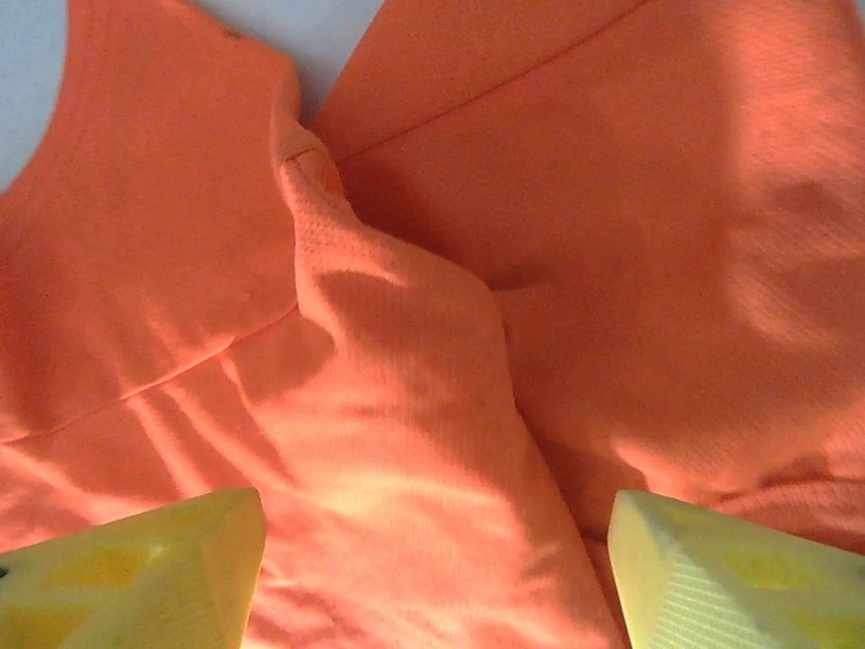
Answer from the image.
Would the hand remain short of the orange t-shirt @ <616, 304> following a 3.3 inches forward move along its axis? No.
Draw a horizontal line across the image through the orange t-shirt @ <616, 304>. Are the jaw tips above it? No.
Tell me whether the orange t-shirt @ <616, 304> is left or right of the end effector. Right.
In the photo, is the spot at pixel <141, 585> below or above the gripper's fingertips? Below.
